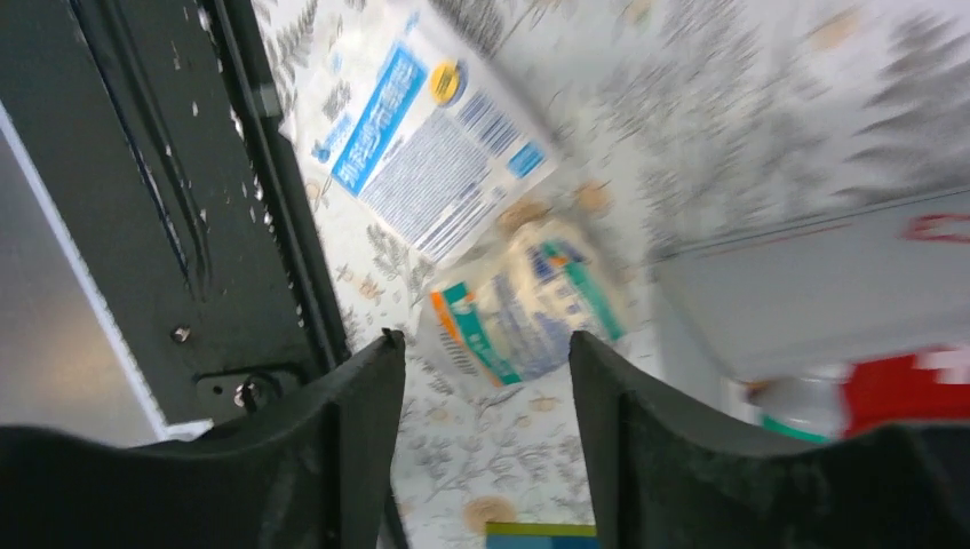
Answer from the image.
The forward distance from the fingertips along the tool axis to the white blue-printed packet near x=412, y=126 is 5 in.
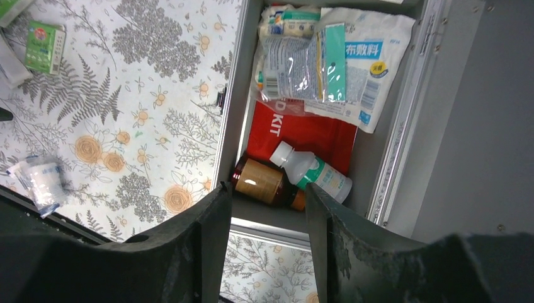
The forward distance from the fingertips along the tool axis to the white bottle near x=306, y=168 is 4 in.
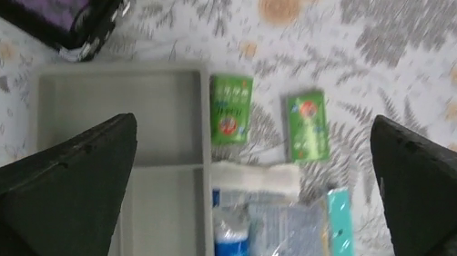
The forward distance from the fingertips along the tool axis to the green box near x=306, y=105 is 5 in.
